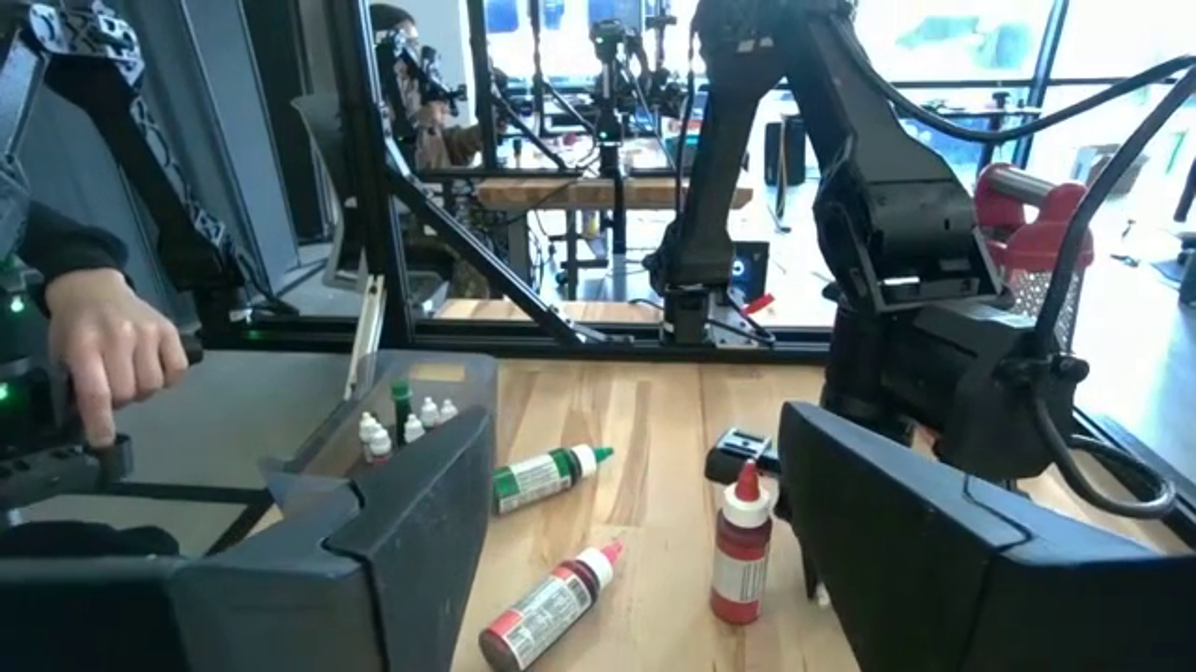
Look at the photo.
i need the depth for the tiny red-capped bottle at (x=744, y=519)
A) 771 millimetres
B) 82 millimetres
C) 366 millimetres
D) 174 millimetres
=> C
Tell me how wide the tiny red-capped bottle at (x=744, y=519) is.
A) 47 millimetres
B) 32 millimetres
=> B
